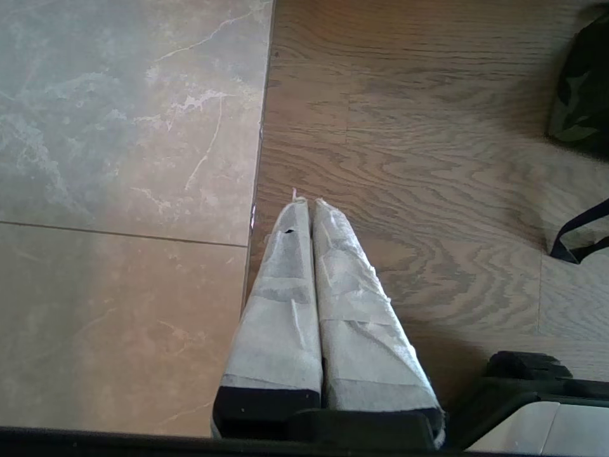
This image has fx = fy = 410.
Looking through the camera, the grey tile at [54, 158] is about 57.6 centimetres away.
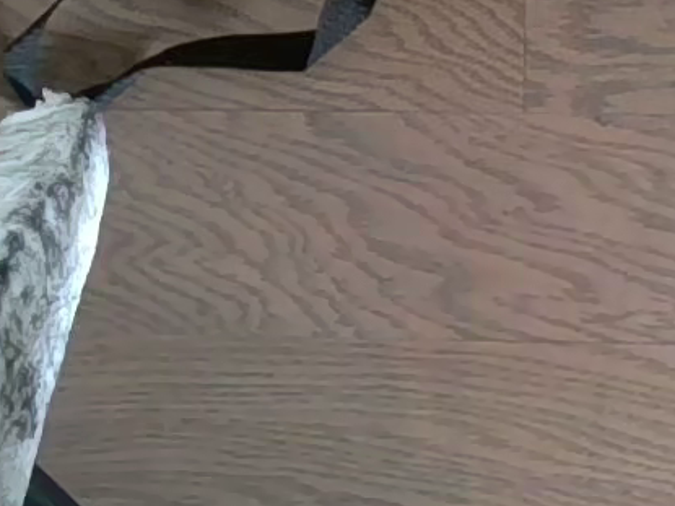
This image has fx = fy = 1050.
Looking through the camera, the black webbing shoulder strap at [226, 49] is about 59.2 centimetres away.
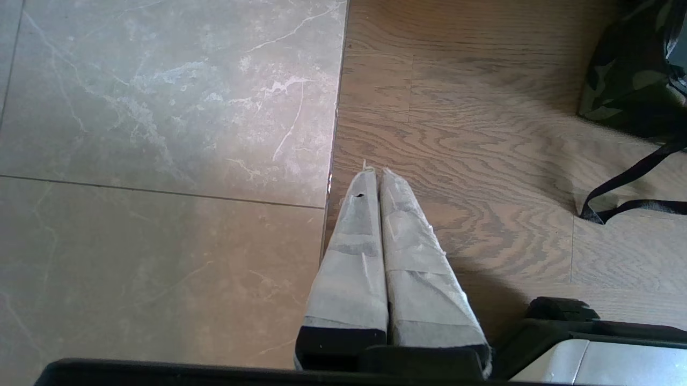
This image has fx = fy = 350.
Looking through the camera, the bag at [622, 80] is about 51.7 centimetres away.
